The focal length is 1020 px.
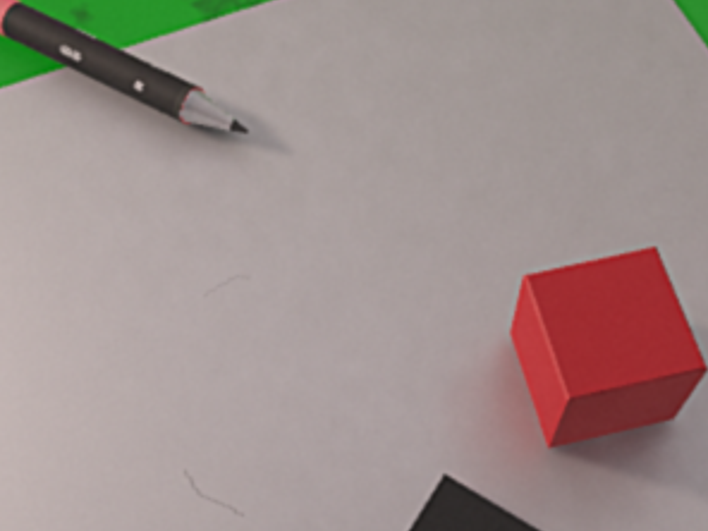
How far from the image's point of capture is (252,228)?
267 mm

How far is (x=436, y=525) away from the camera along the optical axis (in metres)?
0.223

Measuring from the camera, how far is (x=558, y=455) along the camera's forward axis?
23.4 cm

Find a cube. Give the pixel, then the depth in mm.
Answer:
(603,345), 214 mm

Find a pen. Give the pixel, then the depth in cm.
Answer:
(89, 56), 28.4 cm

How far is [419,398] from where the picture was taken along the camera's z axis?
242mm

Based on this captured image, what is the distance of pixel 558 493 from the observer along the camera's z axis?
23.0cm

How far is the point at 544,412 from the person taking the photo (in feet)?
0.757
